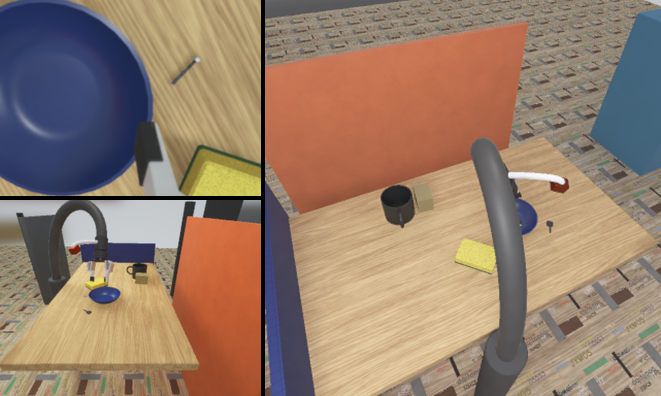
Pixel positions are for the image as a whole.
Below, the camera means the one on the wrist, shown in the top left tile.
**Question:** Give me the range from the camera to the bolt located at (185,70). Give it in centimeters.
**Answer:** Roughly 22 cm from the viewpoint.

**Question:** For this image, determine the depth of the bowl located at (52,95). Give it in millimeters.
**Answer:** The depth is 224 mm.

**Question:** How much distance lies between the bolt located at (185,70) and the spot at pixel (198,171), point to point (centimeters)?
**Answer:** Best guess: 7 cm.

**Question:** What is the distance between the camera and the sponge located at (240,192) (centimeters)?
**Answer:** Somewhere near 22 cm.

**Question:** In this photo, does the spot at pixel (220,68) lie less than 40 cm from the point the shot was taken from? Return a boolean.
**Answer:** True

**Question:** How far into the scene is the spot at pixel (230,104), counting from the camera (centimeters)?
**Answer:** It's about 23 cm away.

